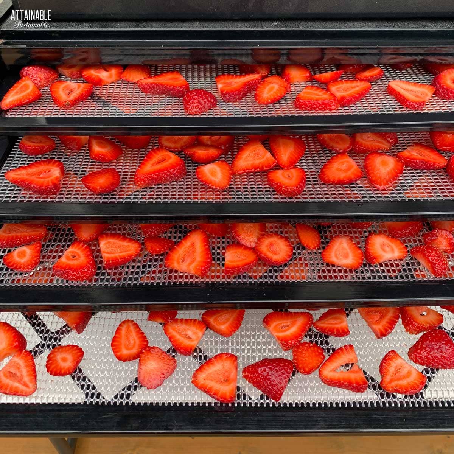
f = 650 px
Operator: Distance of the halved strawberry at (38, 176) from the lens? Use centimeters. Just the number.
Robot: 47.3
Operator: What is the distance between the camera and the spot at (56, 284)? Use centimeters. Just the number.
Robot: 48.3
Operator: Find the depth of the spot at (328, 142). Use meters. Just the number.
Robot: 0.514
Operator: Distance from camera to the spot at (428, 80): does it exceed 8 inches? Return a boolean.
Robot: true
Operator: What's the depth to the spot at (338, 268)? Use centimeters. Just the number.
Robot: 49.7
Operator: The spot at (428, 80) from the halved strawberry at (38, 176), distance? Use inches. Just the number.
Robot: 11.9
